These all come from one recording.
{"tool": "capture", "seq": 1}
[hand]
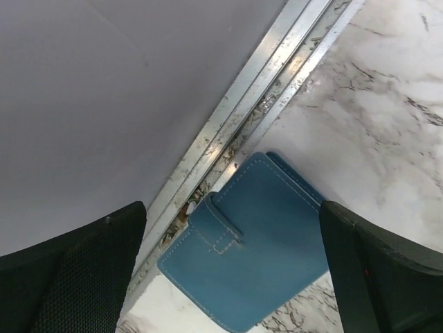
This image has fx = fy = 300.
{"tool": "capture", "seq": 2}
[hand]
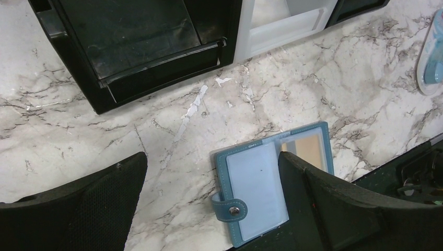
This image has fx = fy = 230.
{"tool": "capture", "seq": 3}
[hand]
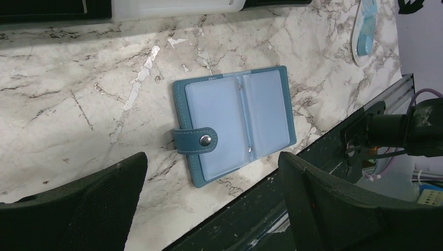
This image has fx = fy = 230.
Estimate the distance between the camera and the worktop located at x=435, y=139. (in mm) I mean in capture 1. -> roughly 141 millimeters
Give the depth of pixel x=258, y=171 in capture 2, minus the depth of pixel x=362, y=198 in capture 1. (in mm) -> 84 millimeters
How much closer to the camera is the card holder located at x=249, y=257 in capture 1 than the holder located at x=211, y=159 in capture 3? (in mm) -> 53 millimeters
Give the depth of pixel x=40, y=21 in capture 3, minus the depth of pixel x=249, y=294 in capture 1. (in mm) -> -54 millimeters
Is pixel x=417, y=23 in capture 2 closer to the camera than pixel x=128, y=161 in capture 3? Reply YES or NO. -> NO
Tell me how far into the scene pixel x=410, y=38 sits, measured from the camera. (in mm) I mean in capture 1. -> roughly 137 millimeters
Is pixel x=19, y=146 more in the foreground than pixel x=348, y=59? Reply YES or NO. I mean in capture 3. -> YES
